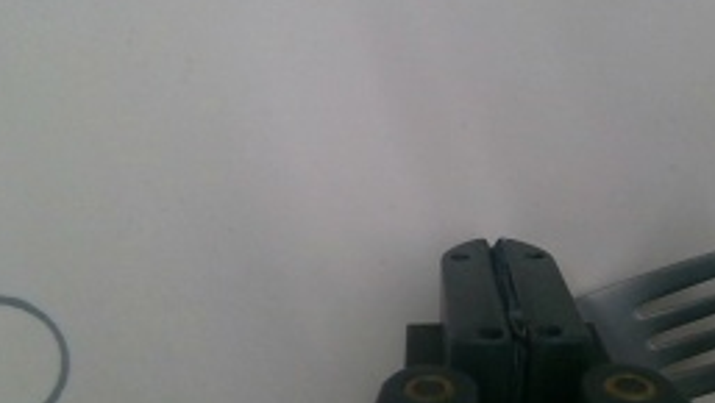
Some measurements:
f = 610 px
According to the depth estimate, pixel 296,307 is 4.5 inches from the camera.
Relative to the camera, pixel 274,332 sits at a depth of 4.5 inches.
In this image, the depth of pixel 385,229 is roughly 4.5 inches.
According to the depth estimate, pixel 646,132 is 4.4 inches from the camera.
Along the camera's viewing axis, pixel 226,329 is 4.5 inches out.
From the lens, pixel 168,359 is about 4.6 inches away.
